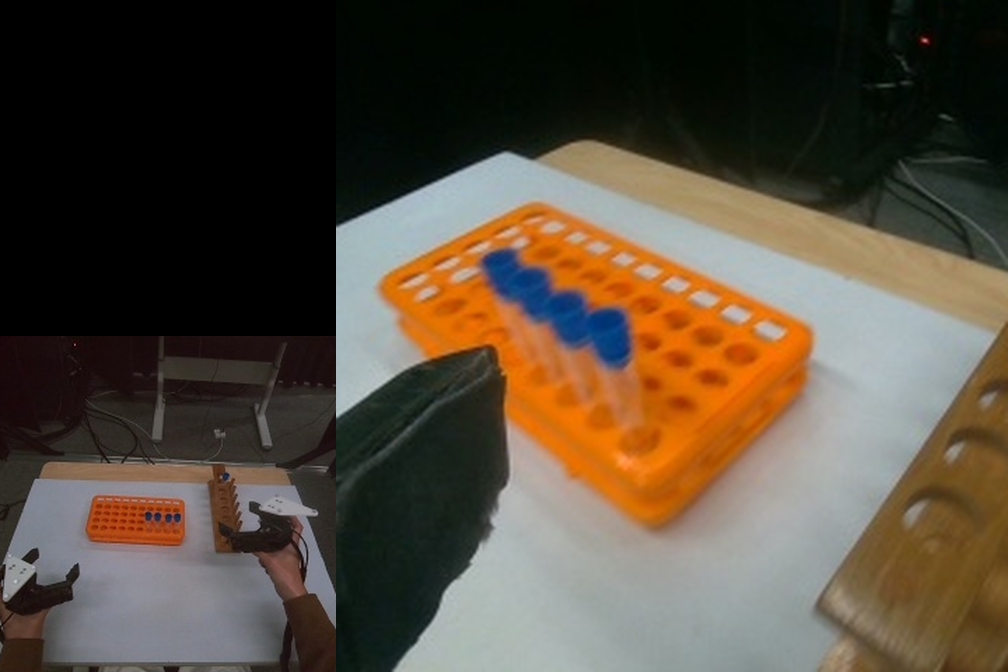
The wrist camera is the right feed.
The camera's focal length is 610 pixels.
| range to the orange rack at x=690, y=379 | 28.7 centimetres |
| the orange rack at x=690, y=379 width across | 12.5 centimetres |
